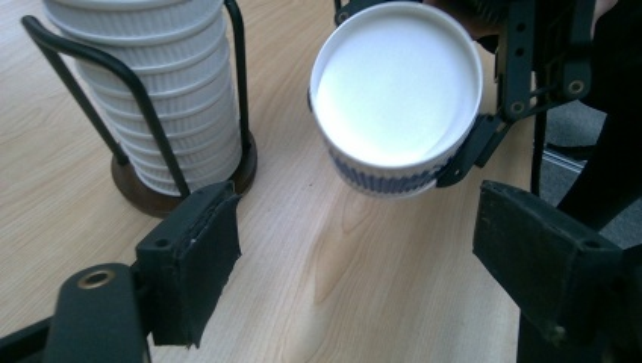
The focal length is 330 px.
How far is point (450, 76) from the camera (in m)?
0.11
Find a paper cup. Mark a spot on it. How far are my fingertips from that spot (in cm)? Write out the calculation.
Where the fingertips would meet: pixel (349, 203), depth: about 11.4 cm
Paper cup: pixel (397, 79), depth: about 11.5 cm
Forward = object depth - fingertip depth = 11.5 - 11.4 = 0.1 cm
Right of the fingertips: about 1.7 cm
Down from the fingertips: about -4.3 cm
Distance = sqrt(forward^2 + right^2 + down^2) = sqrt(0.1^2 + 1.7^2 + (-4.3)^2) = 4.6 cm
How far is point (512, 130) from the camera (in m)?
0.34
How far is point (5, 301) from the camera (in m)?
0.19
